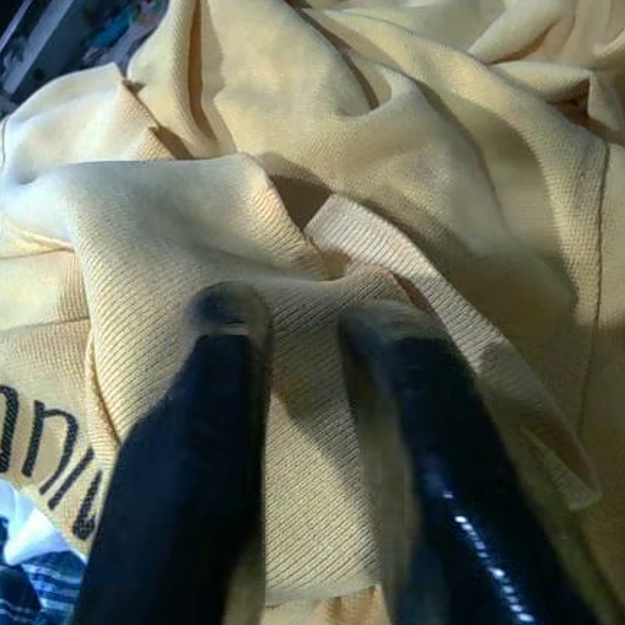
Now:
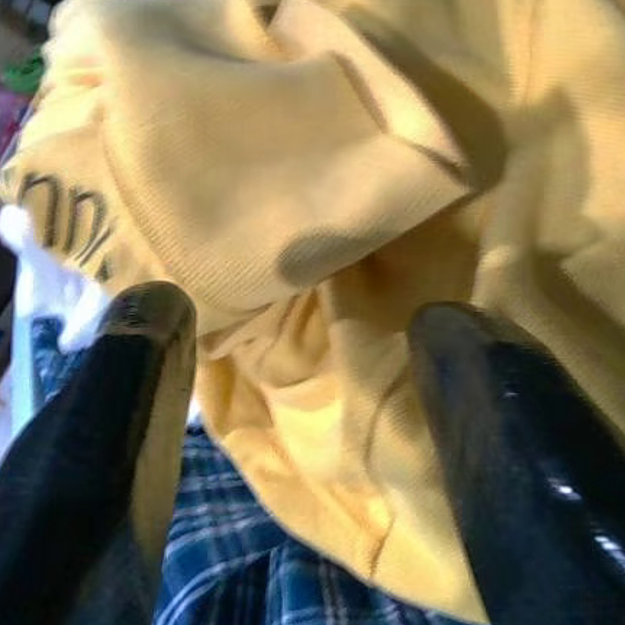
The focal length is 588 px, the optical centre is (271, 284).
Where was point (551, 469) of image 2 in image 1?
on the gripper
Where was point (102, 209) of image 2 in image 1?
[78, 428]
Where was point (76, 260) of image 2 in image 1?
[41, 492]
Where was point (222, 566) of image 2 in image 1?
out of view
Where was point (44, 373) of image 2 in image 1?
out of view
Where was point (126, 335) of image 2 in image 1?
on the gripper
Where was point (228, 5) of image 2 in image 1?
[246, 189]
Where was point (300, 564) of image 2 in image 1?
out of view
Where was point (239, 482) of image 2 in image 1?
out of view
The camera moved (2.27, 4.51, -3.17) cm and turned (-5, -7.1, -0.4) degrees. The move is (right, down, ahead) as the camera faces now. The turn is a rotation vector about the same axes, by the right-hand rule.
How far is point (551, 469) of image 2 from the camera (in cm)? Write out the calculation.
Match in image 1: it moves with the camera, so can't triangulate
Depth by eye ≈ 6.1 cm
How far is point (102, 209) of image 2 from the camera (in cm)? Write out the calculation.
Match in image 1: (78, 428)
Lens distortion: small
With the camera's turn undone = (78, 428) rotated by (5, 7.1, 0.4) degrees = (158, 370)
Disparity in y = 370 - 209 = 161 px
Pixels from centre = 370 - 284 = 86 px
Depth = (focal length * move down - pixels from centre * move ahead) / disparity = (588 * 4.51 - 86 * (-3.17)) / 161 = (2651.88 - (-272.62)) / 161 = 2924.5 / 161 = 18.2 cm
